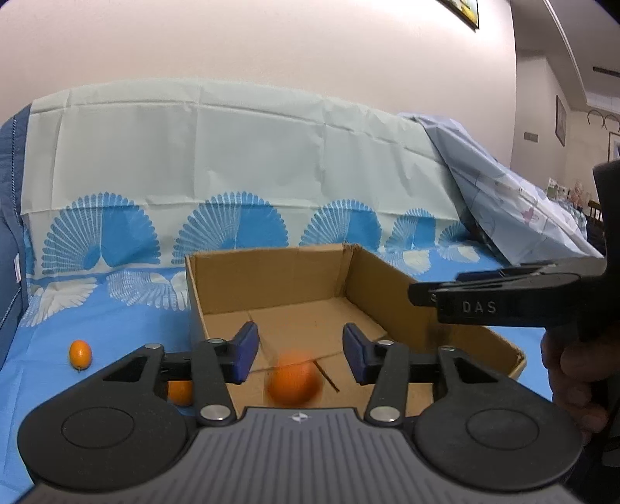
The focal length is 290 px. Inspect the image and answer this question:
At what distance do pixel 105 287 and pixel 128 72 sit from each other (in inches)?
21.24

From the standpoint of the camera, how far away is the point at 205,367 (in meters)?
0.081

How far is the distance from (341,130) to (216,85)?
0.350m

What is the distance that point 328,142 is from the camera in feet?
2.308

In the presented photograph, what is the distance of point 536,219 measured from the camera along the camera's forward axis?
28.65 inches

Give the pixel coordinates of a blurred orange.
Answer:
[294, 381]

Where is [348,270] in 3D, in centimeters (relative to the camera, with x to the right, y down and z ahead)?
(8.0, 1.9, 49.5)

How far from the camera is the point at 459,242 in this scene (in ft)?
3.377

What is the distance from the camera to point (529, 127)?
2.050m

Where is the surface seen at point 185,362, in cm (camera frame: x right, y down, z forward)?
(-3.9, 3.5, 8.7)

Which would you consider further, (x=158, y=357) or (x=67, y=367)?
(x=67, y=367)

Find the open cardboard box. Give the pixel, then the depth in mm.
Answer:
[271,279], 439 mm

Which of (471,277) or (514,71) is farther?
(514,71)

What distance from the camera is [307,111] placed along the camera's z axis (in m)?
0.660

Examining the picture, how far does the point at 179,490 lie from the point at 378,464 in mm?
37

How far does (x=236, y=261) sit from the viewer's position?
403 millimetres

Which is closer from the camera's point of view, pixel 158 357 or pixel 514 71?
pixel 158 357

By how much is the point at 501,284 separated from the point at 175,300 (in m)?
0.489

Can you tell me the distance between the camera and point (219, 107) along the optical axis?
55.4 centimetres

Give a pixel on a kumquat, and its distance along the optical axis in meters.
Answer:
[80,353], 0.288 meters
